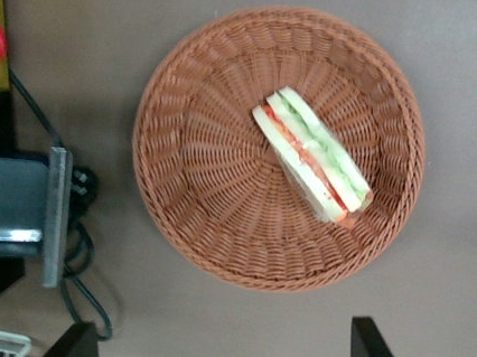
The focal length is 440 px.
if the fingers only open to 0.2 meters, is the round reddish-brown wicker basket at column 194, row 206 narrow enough for them?
A) Yes
B) No
B
Horizontally in the image, is the round reddish-brown wicker basket at column 194, row 206 on the left or the right of the sandwich?
A) left
B) right
A
